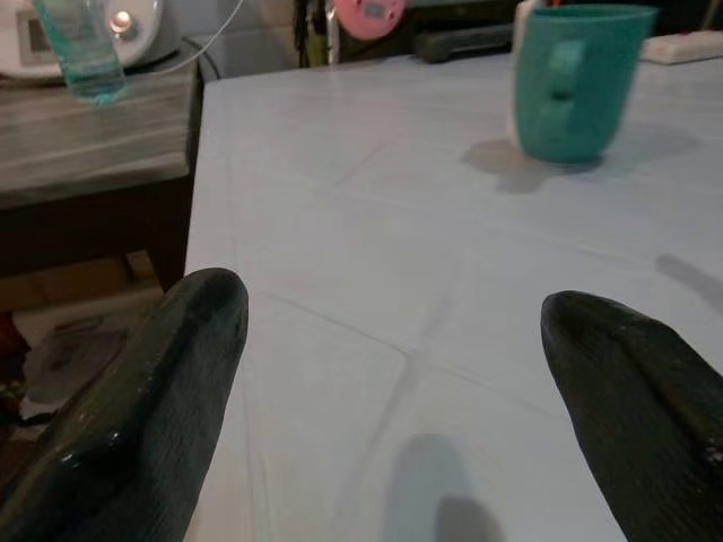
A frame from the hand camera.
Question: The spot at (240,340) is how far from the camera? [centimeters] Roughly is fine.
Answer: 10

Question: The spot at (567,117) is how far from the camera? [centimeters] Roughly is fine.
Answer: 29

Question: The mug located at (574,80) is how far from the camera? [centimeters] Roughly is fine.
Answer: 28

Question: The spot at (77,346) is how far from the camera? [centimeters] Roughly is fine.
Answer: 87

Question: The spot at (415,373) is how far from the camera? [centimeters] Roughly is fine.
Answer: 18

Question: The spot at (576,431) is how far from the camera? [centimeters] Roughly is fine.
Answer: 9

